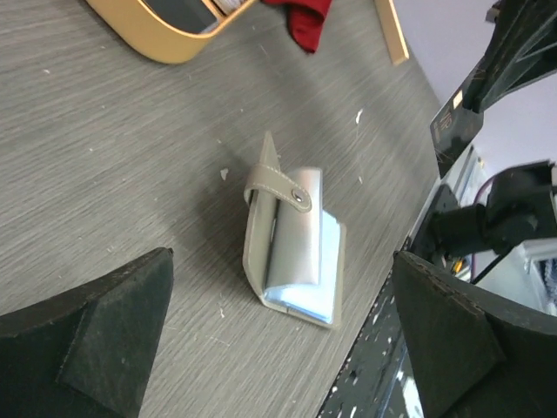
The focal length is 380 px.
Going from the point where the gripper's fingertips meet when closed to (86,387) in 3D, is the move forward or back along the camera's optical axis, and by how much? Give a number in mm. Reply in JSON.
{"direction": "back", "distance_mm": 64}

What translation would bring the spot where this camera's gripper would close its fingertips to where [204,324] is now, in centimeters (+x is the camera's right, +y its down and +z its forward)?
(-5.0, 5.8, 10.0)

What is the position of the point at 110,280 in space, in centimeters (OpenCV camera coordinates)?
(-4.7, 2.0, 10.6)

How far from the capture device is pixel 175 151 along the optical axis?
0.273 meters

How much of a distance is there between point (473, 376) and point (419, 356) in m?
0.034

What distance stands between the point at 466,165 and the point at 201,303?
58.9 cm

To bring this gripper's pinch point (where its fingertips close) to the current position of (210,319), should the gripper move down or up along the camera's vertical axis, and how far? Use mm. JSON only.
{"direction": "down", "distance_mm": 55}

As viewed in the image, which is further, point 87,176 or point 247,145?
point 247,145

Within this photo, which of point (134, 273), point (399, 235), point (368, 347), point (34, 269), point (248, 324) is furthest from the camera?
point (399, 235)

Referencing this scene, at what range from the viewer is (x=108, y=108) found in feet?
0.814

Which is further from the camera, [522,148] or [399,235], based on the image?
[522,148]

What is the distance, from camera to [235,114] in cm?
32.2

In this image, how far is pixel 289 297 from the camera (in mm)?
288

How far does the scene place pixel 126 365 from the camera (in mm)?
106

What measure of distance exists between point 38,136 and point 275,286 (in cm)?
17.1

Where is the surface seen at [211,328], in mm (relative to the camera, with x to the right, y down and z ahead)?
(-44, 80, 252)

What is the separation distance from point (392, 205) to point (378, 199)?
3.1 cm

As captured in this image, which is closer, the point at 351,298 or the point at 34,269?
the point at 34,269

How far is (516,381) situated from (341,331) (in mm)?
279

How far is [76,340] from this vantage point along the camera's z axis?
0.081m

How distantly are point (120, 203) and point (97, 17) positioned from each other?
0.134 meters

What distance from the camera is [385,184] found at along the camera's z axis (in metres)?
0.458

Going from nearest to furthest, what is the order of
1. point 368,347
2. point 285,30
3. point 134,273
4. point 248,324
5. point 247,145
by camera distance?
point 134,273, point 248,324, point 247,145, point 368,347, point 285,30

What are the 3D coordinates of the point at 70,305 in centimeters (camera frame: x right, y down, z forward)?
(-4.9, 2.2, 8.8)

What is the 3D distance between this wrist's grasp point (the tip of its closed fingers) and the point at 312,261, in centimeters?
11.0

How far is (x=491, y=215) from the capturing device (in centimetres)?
42.5

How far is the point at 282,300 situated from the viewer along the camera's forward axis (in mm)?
284
